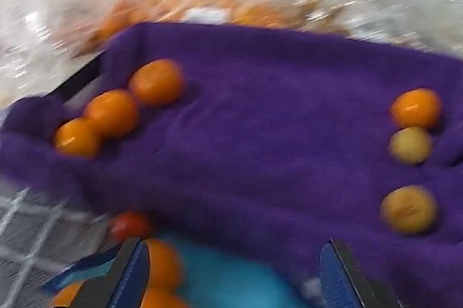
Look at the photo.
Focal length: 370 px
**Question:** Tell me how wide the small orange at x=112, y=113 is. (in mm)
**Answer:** Something like 37 mm.

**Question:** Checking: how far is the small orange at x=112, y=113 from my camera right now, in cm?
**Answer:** Looks like 25.8 cm.

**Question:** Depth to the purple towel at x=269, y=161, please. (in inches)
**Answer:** Depth: 9.4 in.

